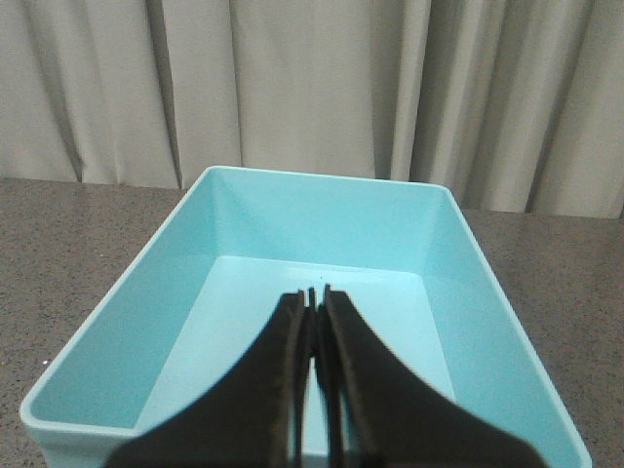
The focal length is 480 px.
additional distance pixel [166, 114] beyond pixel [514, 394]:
37.8 cm
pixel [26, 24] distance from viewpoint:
59.2 cm
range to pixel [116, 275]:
47.9 cm
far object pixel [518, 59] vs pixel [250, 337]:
pixel [518, 59]
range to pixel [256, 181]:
48.4 cm
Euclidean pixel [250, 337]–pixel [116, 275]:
16.6 cm
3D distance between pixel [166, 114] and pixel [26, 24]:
19.1 cm
